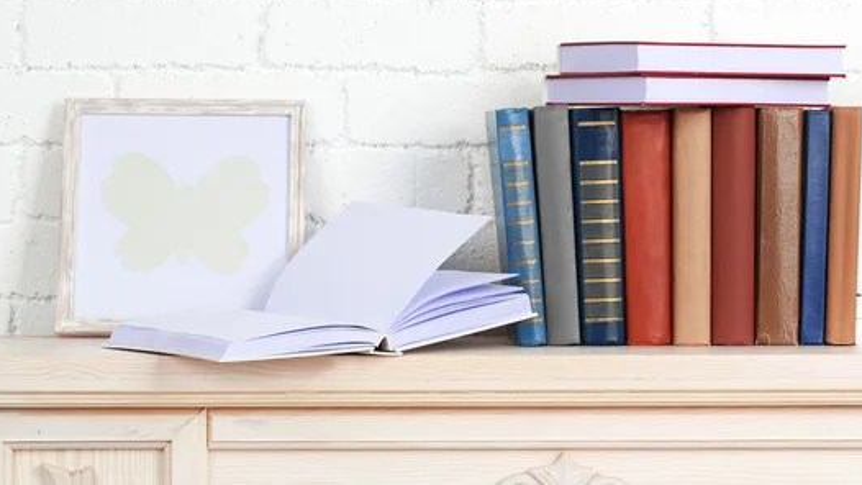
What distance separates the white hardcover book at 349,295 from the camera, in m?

Roughly 1.57 m.

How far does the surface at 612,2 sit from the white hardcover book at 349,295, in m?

About 0.41 m.

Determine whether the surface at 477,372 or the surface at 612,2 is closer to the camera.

Pretty sure it's the surface at 477,372.

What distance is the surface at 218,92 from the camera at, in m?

Somewhere near 1.75 m.

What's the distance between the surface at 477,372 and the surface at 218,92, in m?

Estimated: 0.41 m.

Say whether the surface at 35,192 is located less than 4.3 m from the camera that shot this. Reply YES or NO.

YES

